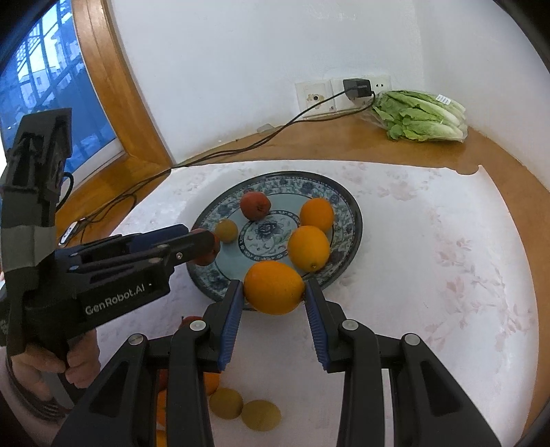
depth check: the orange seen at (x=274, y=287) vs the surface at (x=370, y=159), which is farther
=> surface at (x=370, y=159)
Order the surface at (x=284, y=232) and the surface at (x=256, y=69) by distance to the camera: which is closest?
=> surface at (x=284, y=232)
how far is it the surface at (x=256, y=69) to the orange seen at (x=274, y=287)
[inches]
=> 18.1
